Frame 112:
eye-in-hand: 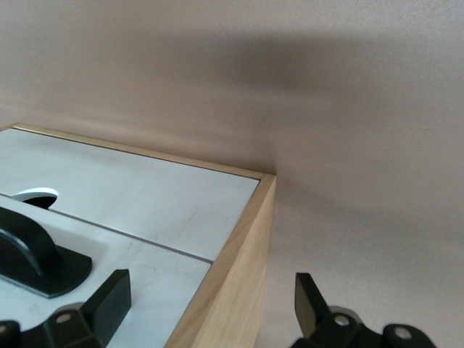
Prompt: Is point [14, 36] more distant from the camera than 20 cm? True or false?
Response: True

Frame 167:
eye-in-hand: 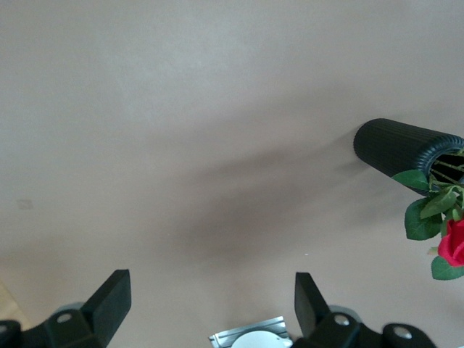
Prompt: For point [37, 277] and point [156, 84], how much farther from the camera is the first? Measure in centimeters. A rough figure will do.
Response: About 12 cm

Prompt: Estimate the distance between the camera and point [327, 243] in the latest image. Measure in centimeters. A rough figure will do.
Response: About 65 cm

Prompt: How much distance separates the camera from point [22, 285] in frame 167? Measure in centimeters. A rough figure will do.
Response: About 64 cm

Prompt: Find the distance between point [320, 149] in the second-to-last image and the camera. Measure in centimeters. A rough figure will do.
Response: About 23 cm

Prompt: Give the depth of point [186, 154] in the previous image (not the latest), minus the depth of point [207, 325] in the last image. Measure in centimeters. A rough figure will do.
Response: -43 cm

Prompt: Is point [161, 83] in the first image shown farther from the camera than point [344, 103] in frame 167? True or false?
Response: False

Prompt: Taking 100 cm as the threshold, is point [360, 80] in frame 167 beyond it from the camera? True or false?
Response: False

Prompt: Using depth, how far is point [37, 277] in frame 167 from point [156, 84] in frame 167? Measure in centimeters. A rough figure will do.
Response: About 52 cm

